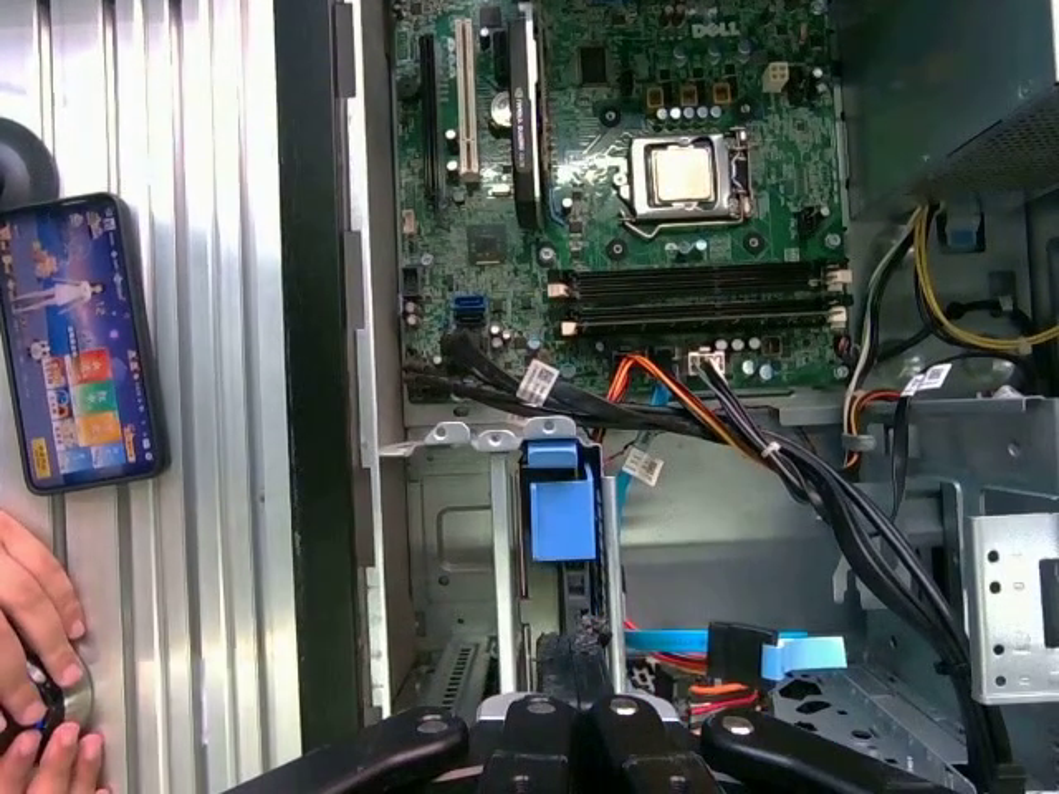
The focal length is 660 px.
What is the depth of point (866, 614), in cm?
36.4
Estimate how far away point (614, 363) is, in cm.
33.7
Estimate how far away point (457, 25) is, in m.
0.352
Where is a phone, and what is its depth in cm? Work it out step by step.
Location: (71, 290)
Endpoints: (55, 201), (98, 483)
Apparent span = sqrt((98 - 55)**2 + (483 - 201)**2) = 285 px
True span ~ 16.4 cm
Distance from the camera = focal length * true span / apparent span = 660 * 16.4 / 285 = 38.0 cm
